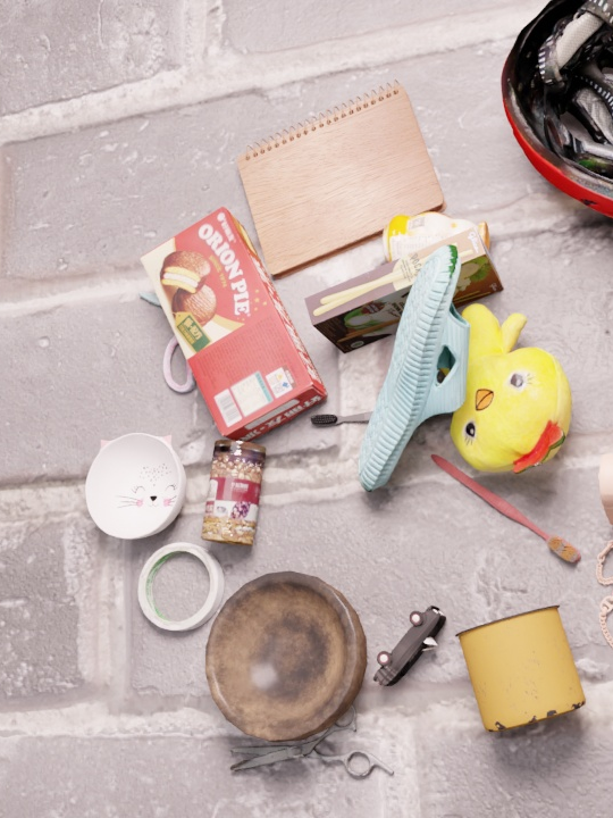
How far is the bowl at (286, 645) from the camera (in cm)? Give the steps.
Edge pixels: (286, 571), (286, 741)
Real size parallel to the image plane ~ 16.8 cm
Size in pixels = 741 - 571 = 170 px
Focal length ~ 1040 px
Depth = focal length * real size / size in pixels = 1040 * 16.8 / 170 = 102.8 cm
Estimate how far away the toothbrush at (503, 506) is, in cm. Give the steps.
Edge pixels: (432, 459), (579, 560)
Real size parallel to the image plane ~ 17.9 cm
Size in pixels = sqrt((579 - 432)**2 + (560 - 459)**2) = 178 px
Depth = focal length * real size / size in pixels = 1040 * 17.9 / 178 = 104.6 cm
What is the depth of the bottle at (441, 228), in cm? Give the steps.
Edge pixels: (382, 240), (486, 223)
Real size parallel to the image plane ~ 11.1 cm
Size in pixels = sqrt((486 - 382)**2 + (240 - 223)**2) = 105 px
Depth = focal length * real size / size in pixels = 1040 * 11.1 / 105 = 109.9 cm
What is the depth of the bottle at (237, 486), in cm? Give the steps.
Edge pixels: (240, 440), (227, 543)
Real size parallel to the image plane ~ 10.9 cm
Size in pixels = sqrt((240 - 227)**2 + (543 - 440)**2) = 104 px
Depth = focal length * real size / size in pixels = 1040 * 10.9 / 104 = 109.0 cm
